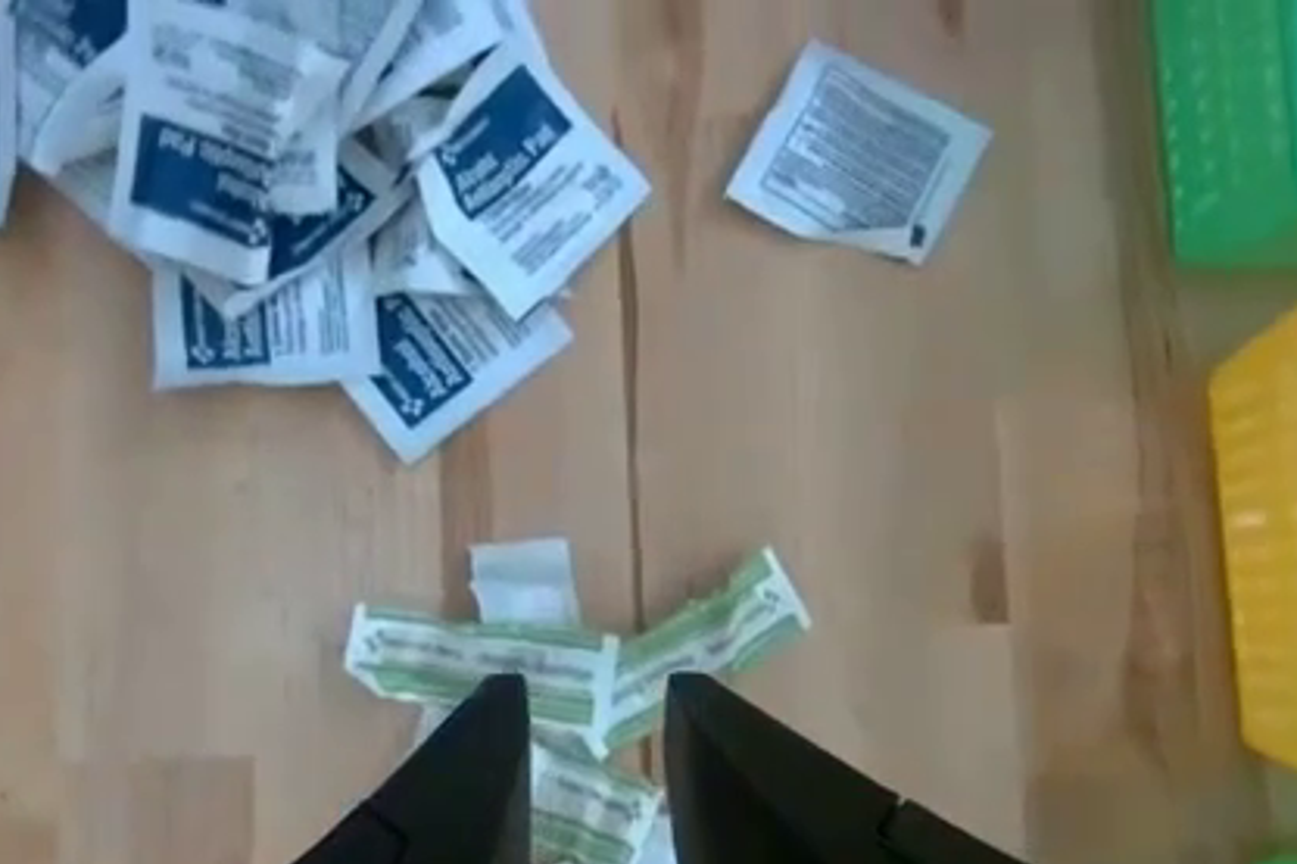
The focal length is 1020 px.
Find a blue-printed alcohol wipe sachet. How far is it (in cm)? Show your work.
Pixel: (531, 185)
Opposite edges: (453, 111), (588, 254)
Span in pixels = √((588 - 453)² + (254 - 111)²) = 197 px
Actual span ≈ 4.4 cm
Depth = focal length × actual span / span in pixels = 1020 × 4.4 / 197 = 22.8 cm
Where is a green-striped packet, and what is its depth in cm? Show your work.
Pixel: (718, 637)
Opposite edges: (611, 706), (792, 585)
Span in pixels = √((792 - 611)² + (706 - 585)²) = 218 px
Actual span ≈ 5.0 cm
Depth = focal length × actual span / span in pixels = 1020 × 5.0 / 218 = 23.4 cm
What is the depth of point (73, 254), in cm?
23.7
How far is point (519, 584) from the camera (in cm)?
23.0
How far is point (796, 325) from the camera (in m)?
0.240
